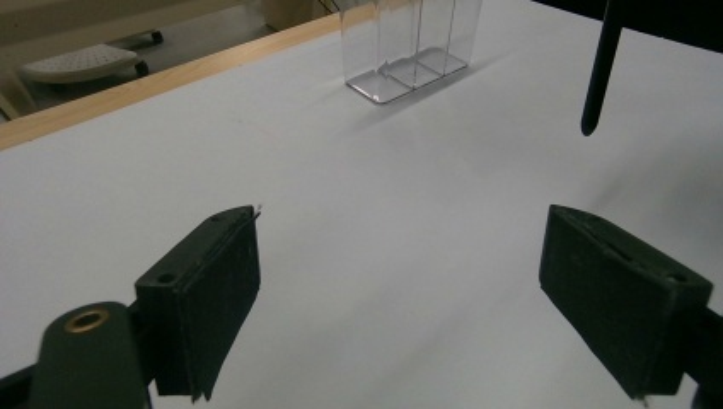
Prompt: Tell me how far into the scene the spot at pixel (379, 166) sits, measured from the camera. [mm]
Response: Approximately 286 mm.

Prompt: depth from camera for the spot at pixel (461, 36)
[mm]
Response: Approximately 355 mm.

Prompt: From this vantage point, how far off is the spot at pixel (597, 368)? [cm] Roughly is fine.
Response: Approximately 18 cm.

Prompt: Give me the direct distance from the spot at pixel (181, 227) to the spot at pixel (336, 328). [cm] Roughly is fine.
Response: Approximately 13 cm.

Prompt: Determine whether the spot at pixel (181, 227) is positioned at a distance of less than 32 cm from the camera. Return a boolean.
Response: True

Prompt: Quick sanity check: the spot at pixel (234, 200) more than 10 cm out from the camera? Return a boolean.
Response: True

